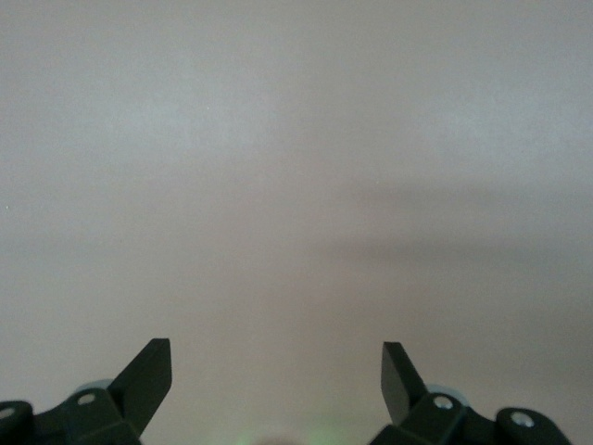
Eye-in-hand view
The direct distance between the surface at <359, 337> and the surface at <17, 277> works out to 62.2cm.
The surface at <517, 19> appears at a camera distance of 54.6cm.
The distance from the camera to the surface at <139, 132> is 58.4cm.
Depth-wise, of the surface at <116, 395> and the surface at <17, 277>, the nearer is the surface at <116, 395>.
